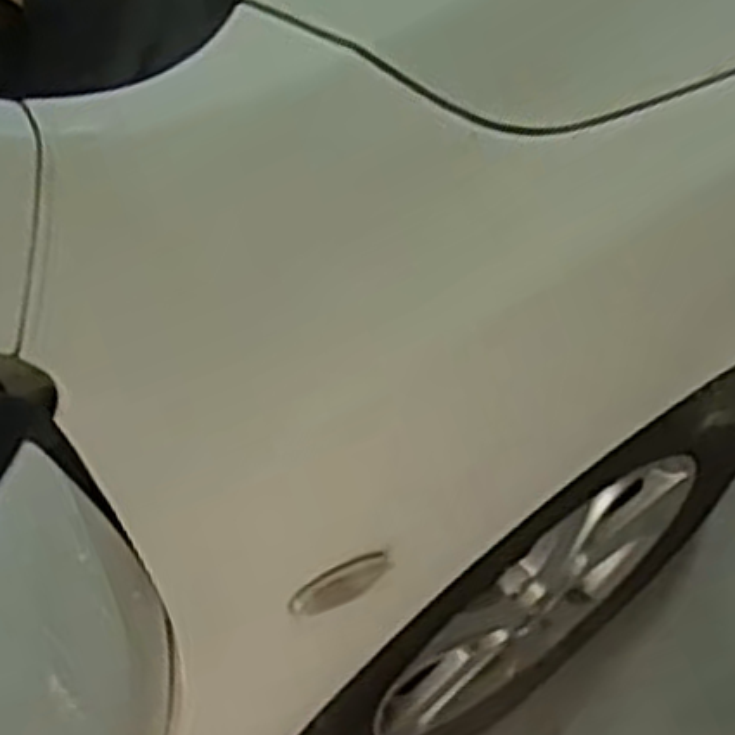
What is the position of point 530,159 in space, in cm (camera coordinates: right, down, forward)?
(11.1, -14.2, 92.5)

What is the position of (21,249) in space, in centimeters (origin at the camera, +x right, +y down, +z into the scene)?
(-15.2, -5.2, 54.0)

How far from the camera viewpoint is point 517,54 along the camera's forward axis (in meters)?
1.042

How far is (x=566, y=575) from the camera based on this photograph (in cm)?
125.8

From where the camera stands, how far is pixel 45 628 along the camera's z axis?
586 millimetres

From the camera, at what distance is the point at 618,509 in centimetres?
122.7

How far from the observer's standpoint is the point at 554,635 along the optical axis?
1402mm

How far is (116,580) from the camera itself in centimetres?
65.0

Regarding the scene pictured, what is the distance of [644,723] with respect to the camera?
1.484m

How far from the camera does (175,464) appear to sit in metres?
0.884

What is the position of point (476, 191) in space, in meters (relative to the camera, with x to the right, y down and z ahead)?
(0.074, -0.121, 0.920)

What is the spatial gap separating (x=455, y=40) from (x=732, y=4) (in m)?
0.203

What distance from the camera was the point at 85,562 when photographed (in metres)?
0.615
